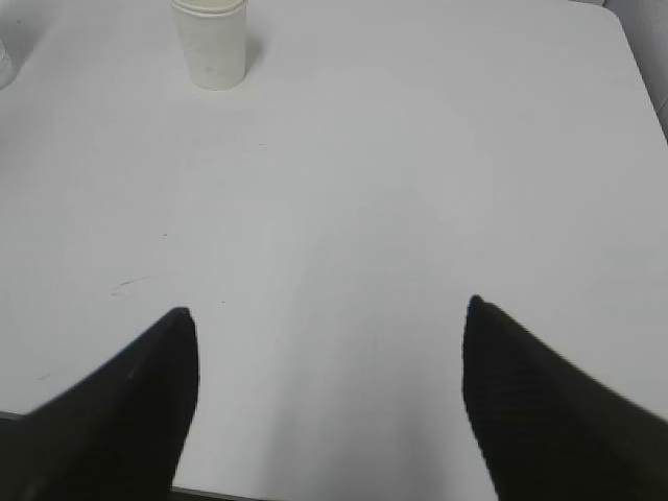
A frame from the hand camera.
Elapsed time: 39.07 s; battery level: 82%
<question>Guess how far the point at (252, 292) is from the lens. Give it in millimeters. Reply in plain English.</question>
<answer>The camera is 366 mm from the point at (252, 292).</answer>
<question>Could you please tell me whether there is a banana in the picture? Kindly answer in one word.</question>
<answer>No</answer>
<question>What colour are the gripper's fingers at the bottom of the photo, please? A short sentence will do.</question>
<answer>The gripper's fingers are black.</answer>
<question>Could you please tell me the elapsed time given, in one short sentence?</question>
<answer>The elapsed time is 39.07 s.</answer>
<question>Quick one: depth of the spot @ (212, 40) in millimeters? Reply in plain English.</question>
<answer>It's 449 mm away.</answer>
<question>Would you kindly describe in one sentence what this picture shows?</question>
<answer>A mostly empty, pale tabletop is seen from above, with a whitish cylindrical object near the top edge and two dark gripper fingers at the bottom.</answer>
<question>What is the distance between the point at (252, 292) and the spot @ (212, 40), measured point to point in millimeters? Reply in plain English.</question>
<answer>It comes to 231 mm.</answer>
